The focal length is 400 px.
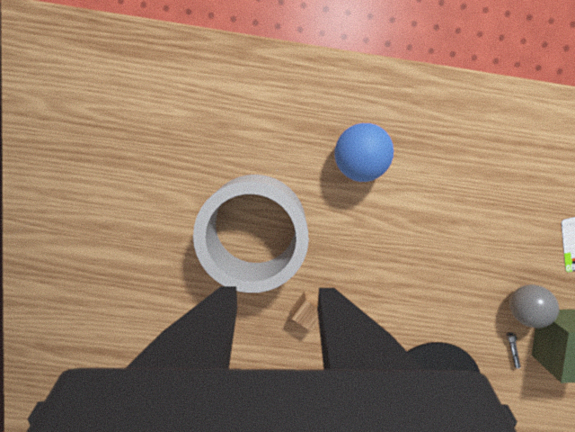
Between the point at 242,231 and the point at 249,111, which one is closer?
the point at 249,111

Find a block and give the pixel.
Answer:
(557,346)

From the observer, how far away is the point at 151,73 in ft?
1.15

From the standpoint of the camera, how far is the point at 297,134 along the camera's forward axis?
1.186 ft

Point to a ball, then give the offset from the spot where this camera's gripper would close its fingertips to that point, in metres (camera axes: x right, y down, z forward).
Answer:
(364, 152), offset (0.065, -0.081, 0.165)

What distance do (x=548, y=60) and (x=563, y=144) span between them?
924 millimetres

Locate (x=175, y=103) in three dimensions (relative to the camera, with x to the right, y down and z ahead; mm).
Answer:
(-100, -100, 356)

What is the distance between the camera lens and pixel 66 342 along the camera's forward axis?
40.7 centimetres

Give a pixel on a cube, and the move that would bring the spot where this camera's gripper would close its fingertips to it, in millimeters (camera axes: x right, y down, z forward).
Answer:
[305, 310], offset (21, 58, 223)

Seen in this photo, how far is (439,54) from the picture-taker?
108.0 centimetres

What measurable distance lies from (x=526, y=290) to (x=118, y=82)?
1.362 ft

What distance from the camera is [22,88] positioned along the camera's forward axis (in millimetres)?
353

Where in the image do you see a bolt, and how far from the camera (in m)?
(514, 348), 0.400 m

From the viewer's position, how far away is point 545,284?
0.39m

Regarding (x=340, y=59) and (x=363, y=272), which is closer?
(x=340, y=59)

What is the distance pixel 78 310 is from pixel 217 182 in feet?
0.64

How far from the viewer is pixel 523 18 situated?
1.06 m

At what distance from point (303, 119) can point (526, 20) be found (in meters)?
1.03

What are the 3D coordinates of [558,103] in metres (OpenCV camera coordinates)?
(0.241, -0.100, 0.355)

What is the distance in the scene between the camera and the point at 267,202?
0.38m

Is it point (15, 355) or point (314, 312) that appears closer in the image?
point (314, 312)
